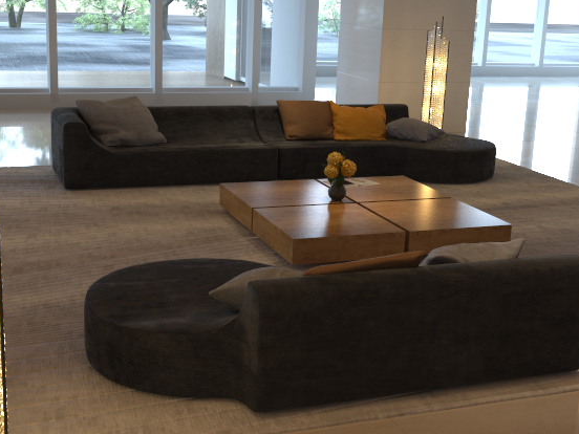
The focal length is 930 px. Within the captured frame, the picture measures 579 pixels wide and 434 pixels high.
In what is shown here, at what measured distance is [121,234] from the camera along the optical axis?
256 inches

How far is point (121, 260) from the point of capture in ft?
19.5

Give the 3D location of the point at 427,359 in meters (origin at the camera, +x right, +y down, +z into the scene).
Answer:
(0.61, 0.63, 4.10)

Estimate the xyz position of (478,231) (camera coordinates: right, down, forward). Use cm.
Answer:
(128, 10, 627)

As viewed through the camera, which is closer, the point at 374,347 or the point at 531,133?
the point at 374,347

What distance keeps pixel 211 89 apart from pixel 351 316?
946 centimetres

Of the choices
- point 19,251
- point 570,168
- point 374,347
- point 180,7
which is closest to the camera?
point 374,347

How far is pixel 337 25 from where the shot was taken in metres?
17.7

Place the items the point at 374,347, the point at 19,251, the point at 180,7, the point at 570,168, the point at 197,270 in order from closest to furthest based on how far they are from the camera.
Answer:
the point at 374,347, the point at 197,270, the point at 19,251, the point at 570,168, the point at 180,7

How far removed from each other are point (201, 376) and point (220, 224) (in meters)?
2.94

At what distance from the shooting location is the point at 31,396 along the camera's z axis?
13.1ft

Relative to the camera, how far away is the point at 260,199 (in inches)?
266

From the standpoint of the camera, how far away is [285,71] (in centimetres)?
1342

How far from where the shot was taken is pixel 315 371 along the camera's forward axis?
12.8ft

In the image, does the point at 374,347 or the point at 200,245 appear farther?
the point at 200,245

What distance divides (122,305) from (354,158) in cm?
461

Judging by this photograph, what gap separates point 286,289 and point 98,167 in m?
4.28

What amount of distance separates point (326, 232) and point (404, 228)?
550 millimetres

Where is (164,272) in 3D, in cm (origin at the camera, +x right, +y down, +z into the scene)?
(-64, 28, 472)

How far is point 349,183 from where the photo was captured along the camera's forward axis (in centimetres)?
733

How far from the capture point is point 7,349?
4489mm

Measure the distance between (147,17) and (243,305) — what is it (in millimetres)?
9302

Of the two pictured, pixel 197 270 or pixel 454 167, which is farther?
pixel 454 167
